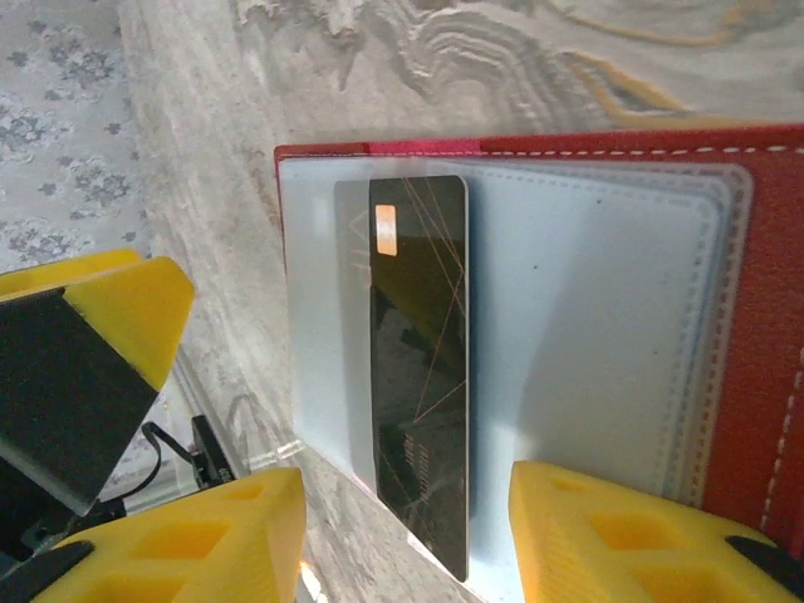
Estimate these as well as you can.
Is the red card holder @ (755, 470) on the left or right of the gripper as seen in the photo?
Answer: Right.
